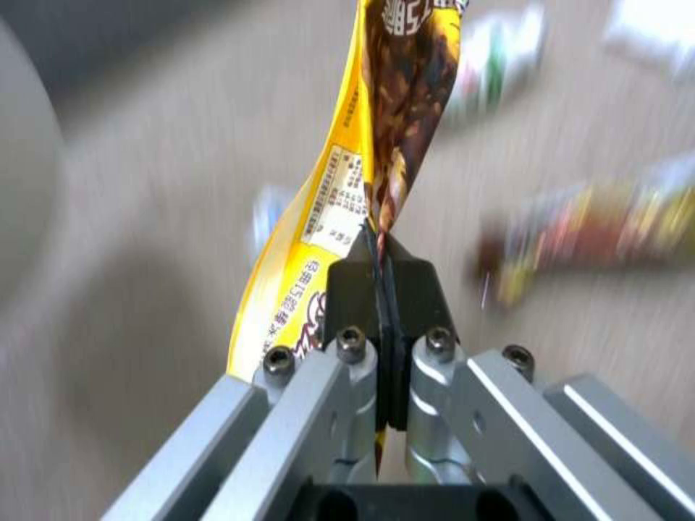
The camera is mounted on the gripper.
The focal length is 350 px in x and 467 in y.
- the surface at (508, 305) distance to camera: 216 mm.
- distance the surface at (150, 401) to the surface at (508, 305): 243 mm.
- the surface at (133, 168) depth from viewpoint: 387 mm.
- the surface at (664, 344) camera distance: 186 mm.
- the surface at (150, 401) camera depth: 242 mm.
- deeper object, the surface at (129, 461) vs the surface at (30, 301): The surface at (30, 301).
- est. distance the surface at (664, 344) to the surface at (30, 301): 478 mm.
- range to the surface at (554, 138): 273 mm.
